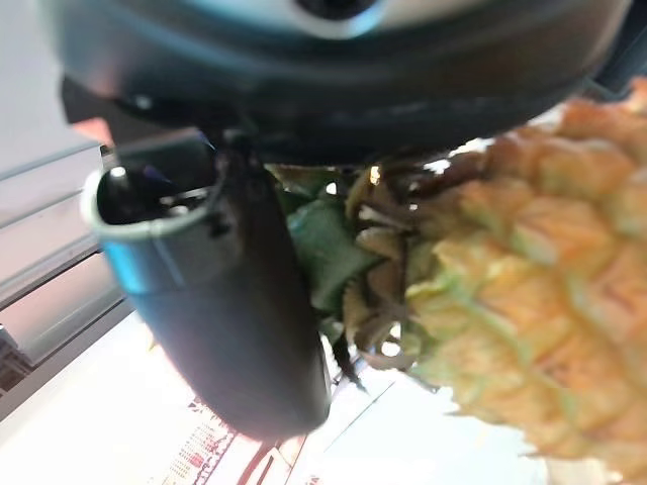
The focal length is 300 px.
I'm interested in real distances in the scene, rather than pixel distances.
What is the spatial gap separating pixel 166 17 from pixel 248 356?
6.4cm

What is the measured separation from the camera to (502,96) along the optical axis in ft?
0.163

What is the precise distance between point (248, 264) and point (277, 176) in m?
0.032

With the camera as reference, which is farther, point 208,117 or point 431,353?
point 431,353

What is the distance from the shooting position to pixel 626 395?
67 mm

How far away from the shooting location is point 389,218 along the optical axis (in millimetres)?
82

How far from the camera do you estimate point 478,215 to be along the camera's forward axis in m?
0.077

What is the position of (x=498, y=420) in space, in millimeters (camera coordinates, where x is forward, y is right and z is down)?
(85, 50, 48)

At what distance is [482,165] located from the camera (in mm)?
81

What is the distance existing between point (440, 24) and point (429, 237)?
1.98 inches

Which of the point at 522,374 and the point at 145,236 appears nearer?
the point at 145,236

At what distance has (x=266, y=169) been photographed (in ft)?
0.223

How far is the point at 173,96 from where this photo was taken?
50mm

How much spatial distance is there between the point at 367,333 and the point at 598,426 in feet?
0.191

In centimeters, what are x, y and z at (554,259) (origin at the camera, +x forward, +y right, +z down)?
(7.2, 5.6, 0.2)

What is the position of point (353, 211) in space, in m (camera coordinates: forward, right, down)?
(0.083, 0.009, -0.010)

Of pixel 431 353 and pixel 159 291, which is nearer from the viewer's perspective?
pixel 159 291

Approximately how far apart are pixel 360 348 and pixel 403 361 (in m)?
0.013

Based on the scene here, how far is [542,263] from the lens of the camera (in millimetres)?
72

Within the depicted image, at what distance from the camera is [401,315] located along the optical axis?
8.6 cm

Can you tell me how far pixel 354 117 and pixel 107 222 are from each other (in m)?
0.050
